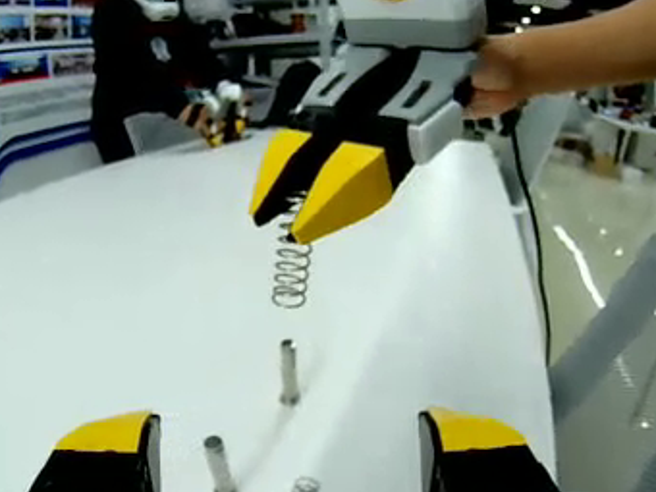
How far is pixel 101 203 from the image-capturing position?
786 millimetres

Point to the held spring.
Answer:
(292, 269)

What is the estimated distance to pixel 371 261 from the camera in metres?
0.556

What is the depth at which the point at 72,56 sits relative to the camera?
1969 mm

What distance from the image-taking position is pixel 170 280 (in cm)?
49.1

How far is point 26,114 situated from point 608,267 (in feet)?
11.590

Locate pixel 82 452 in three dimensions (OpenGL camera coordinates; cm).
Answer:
(-5.4, -4.9, -7.3)

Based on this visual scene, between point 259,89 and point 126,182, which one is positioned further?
point 259,89

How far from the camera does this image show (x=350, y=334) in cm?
40.2

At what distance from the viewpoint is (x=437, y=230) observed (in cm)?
66.2

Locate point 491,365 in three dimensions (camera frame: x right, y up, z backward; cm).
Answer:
(15.5, -11.2, -35.2)

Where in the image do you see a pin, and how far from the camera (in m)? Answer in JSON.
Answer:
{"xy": [288, 373], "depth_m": 0.300}

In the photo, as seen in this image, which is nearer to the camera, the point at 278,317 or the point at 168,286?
the point at 278,317

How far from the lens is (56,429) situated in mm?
250

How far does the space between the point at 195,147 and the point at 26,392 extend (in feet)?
4.086

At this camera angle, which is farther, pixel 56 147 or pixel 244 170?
pixel 56 147

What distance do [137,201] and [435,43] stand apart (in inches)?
29.98

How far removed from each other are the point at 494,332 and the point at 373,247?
24.4 centimetres

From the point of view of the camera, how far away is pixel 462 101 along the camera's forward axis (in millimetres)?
189
